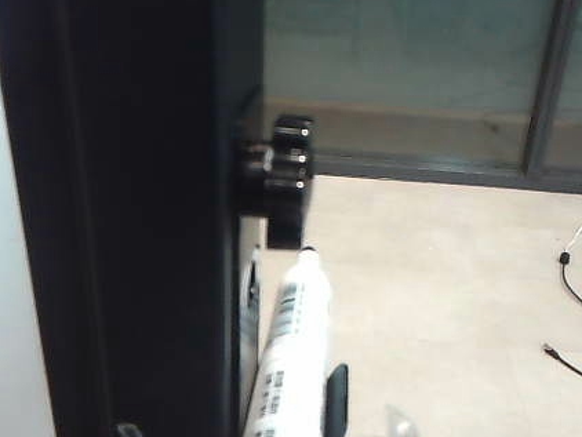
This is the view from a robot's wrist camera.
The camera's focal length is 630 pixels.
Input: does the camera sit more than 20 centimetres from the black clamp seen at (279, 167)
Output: Nope.
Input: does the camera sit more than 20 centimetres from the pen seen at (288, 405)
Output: Nope.
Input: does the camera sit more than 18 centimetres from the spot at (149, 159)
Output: Nope.
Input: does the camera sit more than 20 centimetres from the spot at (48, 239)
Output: Nope.
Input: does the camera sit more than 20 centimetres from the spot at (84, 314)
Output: Nope.
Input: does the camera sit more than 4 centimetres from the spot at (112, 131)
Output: Yep.
